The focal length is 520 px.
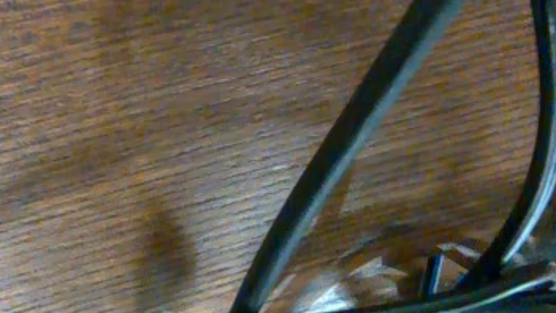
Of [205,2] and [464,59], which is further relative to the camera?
[464,59]

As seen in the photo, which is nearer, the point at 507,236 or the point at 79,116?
the point at 79,116

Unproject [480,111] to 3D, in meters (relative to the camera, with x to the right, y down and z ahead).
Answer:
(0.039, -0.009, 0.108)

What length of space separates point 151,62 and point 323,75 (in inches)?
1.19

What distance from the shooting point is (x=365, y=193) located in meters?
0.106

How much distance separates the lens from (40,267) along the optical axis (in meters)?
0.088

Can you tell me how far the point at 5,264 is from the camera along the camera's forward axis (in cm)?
8.5

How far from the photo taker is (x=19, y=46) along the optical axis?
7.3 cm

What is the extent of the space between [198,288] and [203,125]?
0.035 metres

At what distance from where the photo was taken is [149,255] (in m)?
0.094

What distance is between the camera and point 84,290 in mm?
93

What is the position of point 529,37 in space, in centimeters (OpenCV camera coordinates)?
(4.6, -2.2, 10.5)

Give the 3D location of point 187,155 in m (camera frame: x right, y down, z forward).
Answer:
(-0.016, 0.000, 0.089)

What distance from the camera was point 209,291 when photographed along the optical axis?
0.103 metres

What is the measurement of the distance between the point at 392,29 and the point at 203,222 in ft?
0.157

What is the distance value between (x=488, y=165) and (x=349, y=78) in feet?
0.130

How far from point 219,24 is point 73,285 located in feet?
0.178

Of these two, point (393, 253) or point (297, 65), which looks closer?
point (297, 65)

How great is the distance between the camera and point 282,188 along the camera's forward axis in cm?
9.9

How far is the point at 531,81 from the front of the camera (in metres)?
0.109

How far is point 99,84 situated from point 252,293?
4.5 cm
